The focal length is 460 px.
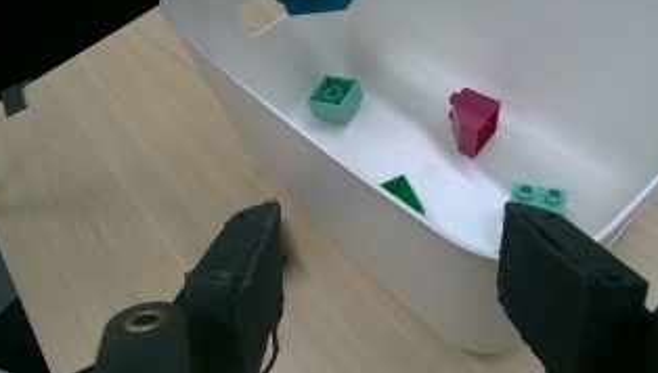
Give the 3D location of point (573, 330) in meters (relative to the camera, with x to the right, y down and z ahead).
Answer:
(0.039, 0.023, 0.069)

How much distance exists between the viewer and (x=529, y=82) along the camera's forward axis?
1.033ft

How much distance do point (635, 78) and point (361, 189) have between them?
0.189 meters

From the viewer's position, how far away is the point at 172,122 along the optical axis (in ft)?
1.372

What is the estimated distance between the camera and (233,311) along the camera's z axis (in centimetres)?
7.1

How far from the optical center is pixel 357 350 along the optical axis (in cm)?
27.3

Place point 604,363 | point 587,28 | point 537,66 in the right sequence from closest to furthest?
point 604,363 < point 587,28 < point 537,66

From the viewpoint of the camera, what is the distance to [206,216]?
1.155ft

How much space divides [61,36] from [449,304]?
0.819 metres

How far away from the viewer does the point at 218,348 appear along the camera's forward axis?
73 mm

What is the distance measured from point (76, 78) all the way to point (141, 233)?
22.7 centimetres

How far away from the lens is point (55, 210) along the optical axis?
1.266ft

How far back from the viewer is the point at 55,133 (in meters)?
0.442

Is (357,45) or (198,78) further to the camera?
(198,78)

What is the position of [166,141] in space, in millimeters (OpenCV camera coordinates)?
(-141, -39, 406)

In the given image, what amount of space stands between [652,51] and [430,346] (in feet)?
0.662

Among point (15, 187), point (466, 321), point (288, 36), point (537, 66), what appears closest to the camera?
point (466, 321)

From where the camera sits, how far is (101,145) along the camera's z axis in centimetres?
42.0

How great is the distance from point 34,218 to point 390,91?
1.028ft

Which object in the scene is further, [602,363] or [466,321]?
[466,321]

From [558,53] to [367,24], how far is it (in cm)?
15.6

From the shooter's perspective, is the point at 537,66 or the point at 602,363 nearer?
the point at 602,363

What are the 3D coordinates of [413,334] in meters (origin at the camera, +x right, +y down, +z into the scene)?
(0.052, 0.090, 0.271)
